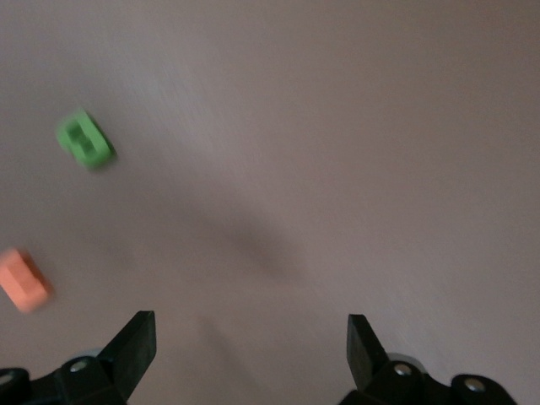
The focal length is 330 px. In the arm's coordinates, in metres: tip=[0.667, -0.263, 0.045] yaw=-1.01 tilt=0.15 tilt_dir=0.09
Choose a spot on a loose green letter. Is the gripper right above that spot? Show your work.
Loose green letter: pixel (84, 138)
Going straight down, the gripper lands at: (251, 304)
Offset right in the picture ~ -0.106 m
Offset up in the picture ~ 0.109 m
Picture right, in the arm's axes = (cos(yaw), sin(yaw)) = (cos(-1.01), sin(-1.01)) = (0.532, -0.847)
Picture up, in the arm's axes = (-sin(yaw), cos(yaw)) = (0.847, 0.532)
Move = offset right * picture right + offset up * picture up = -0.106 * (0.532, -0.847) + 0.109 * (0.847, 0.532) = (0.036, 0.148) m
New position = tip + move = (0.667, -0.263) + (0.036, 0.148) = (0.703, -0.115) m
Distance to move = sqrt(0.036**2 + 0.148**2) = 0.152 m
Lined up (within 0.02 m)? 0.152 >= 0.02, so no
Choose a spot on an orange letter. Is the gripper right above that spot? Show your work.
Orange letter: pixel (23, 280)
Going straight down, the gripper lands at: (251, 304)
Offset right in the picture ~ -0.142 m
Offset up in the picture ~ 0.021 m
Picture right, in the arm's axes = (cos(yaw), sin(yaw)) = (cos(-1.01), sin(-1.01)) = (0.532, -0.847)
Picture up, in the arm's axes = (-sin(yaw), cos(yaw)) = (0.847, 0.532)
Move = offset right * picture right + offset up * picture up = -0.142 * (0.532, -0.847) + 0.021 * (0.847, 0.532) = (-0.058, 0.131) m
New position = tip + move = (0.667, -0.263) + (-0.058, 0.131) = (0.609, -0.132) m
Distance to move = sqrt((-0.058)**2 + 0.131**2) = 0.143 m
Lined up (within 0.02 m)? 0.143 >= 0.02, so no
